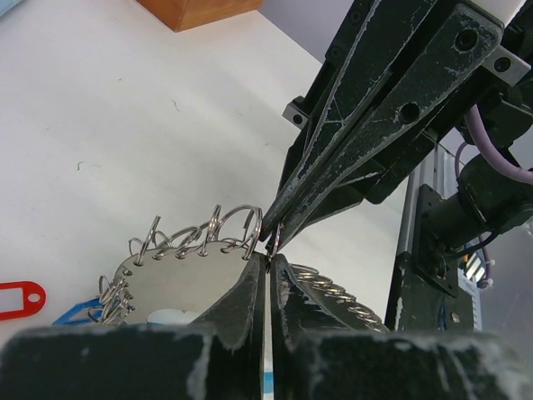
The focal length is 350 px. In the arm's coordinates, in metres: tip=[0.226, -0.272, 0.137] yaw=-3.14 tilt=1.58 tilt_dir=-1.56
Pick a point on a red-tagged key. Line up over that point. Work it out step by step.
Red-tagged key: at (7, 301)
Spot straight below the gripper: (268, 260)
Gap right in the picture ≈ -0.105 m
Gap up in the picture ≈ 0.010 m, after correcting for the viewing angle (in raw pixels, the point is below the landing spot)
Picture right, in the arm's axes = (cos(yaw), sin(yaw)) = (cos(-3.14), sin(-3.14)) = (-1.000, -0.002)
Picture up, in the arm's axes = (-sin(yaw), cos(yaw)) = (0.002, -1.000)
Move = gap right × picture right + gap up × picture up = -0.105 × (-1.000, -0.002) + 0.010 × (0.002, -1.000) = (0.105, -0.010) m
Goal = tip + move = (0.226, -0.272) + (0.105, -0.010) = (0.331, -0.282) m
Distance to move = √(0.105² + (-0.010)²) = 0.105 m
Lined up before the move (within 0.02 m)? 0.105 ≥ 0.02, so no
